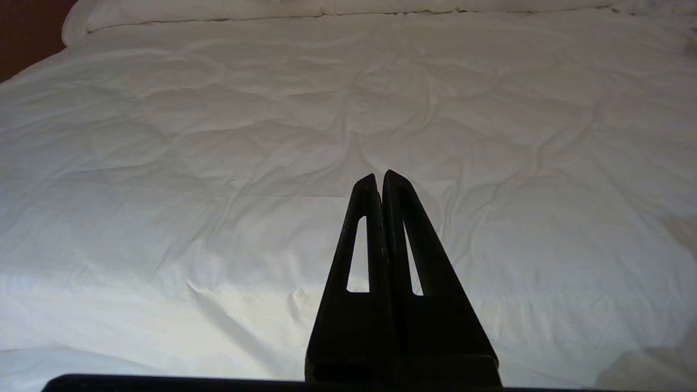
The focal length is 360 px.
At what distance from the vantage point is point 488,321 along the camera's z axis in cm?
38.5

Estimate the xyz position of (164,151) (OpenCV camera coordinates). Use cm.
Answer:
(-30.3, -8.1, 57.7)

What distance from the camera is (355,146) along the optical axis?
22.52 inches

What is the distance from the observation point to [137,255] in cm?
44.0

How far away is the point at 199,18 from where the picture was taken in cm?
104.8

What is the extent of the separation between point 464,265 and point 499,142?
0.258 m

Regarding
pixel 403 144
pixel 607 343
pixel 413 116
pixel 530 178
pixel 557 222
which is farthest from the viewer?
pixel 413 116

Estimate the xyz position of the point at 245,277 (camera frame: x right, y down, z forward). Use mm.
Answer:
(-122, 92, 420)

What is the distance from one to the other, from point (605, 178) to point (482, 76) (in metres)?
0.359

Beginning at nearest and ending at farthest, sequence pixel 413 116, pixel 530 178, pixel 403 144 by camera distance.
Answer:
pixel 530 178, pixel 403 144, pixel 413 116

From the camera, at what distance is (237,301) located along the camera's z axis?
414 mm

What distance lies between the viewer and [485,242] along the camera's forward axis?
0.433m

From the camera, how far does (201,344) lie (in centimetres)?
41.6

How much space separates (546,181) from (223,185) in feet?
1.520

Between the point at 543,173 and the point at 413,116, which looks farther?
the point at 413,116

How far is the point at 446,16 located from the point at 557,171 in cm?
73.7

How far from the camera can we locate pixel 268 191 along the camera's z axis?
19.51 inches

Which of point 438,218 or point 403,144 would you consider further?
point 403,144

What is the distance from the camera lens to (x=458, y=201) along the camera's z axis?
18.82 inches

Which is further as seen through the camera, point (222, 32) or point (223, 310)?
point (222, 32)

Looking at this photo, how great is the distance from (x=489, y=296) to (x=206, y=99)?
24.55 inches

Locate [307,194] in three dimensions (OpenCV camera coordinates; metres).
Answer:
(-0.056, -0.008, 0.488)

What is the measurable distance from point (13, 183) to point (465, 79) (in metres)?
0.819
